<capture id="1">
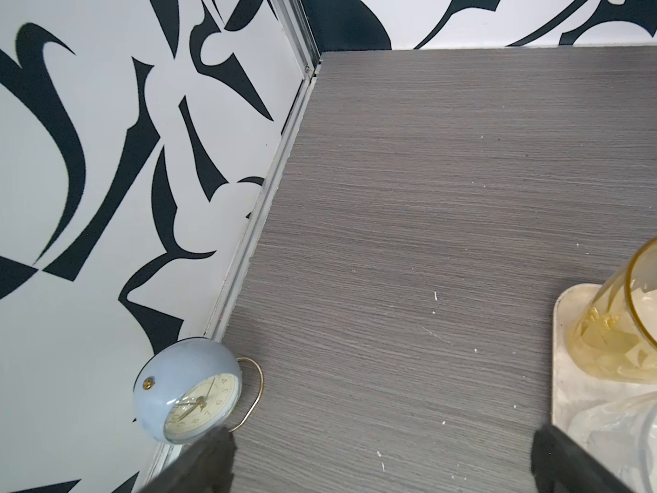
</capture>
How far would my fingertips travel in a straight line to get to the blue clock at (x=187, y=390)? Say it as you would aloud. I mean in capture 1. twenty-four centimetres
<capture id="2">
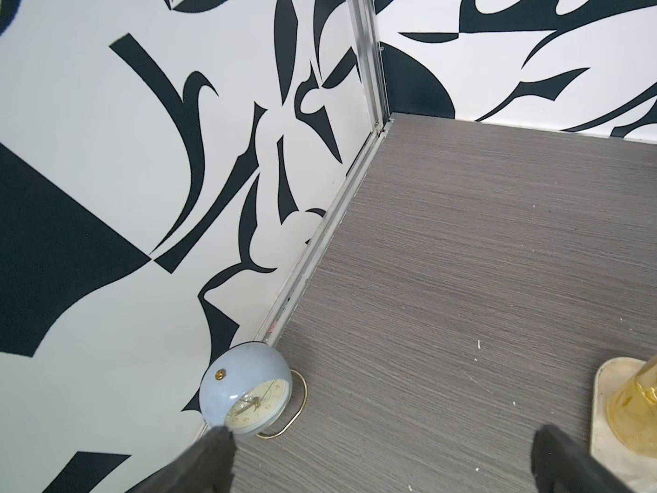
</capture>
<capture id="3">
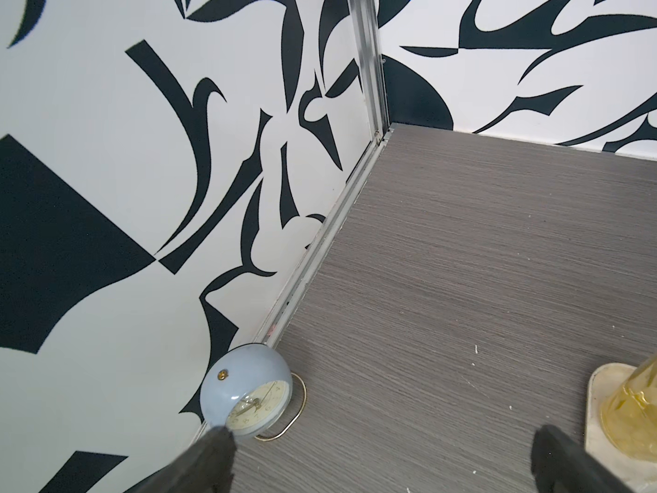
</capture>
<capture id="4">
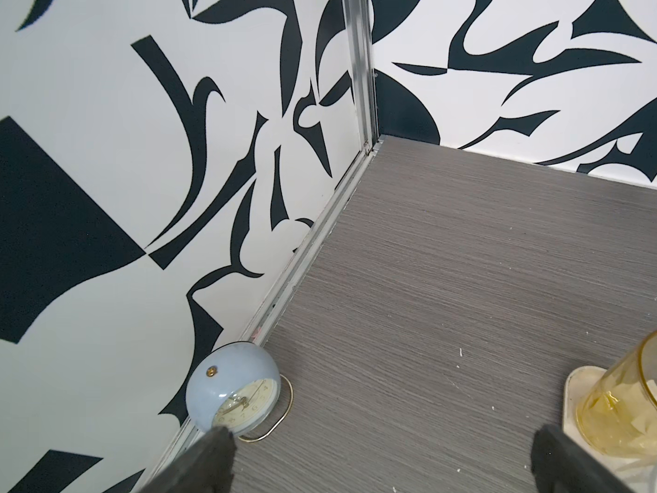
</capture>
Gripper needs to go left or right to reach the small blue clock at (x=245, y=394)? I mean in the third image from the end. left
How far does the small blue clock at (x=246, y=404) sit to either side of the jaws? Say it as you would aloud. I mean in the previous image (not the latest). left: twelve centimetres
